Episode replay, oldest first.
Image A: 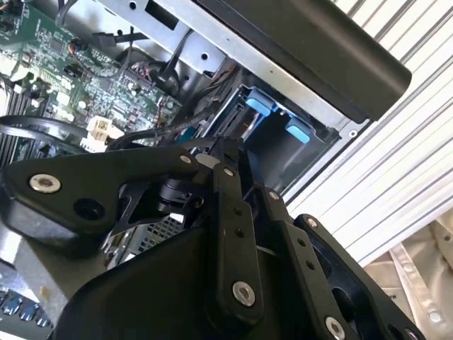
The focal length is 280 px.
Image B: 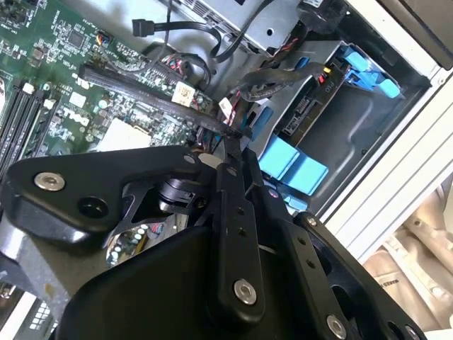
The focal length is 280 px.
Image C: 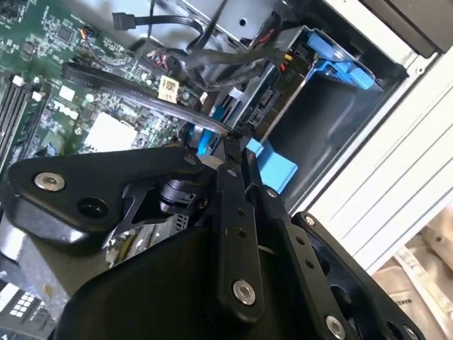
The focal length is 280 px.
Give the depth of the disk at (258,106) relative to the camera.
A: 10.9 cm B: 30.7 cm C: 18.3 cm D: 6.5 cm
C
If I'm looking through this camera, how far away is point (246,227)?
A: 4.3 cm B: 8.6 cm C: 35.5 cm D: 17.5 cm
B
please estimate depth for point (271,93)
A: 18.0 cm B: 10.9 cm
A
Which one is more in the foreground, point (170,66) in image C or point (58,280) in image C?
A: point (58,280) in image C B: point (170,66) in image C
A
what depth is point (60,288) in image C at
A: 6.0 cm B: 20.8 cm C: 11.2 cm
A
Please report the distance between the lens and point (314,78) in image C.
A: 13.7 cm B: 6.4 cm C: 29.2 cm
C
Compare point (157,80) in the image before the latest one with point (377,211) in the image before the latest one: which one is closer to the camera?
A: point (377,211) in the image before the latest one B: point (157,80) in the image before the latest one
B
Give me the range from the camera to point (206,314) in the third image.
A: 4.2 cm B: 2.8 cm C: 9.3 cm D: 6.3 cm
D
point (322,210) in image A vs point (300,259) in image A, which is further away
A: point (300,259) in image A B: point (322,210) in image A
B
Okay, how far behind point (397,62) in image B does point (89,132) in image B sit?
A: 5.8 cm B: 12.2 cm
B
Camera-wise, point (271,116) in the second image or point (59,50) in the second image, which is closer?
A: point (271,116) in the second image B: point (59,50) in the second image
A
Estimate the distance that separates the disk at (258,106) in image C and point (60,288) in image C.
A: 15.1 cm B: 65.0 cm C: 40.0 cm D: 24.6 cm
A
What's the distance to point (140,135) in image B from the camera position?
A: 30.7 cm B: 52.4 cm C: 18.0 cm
A
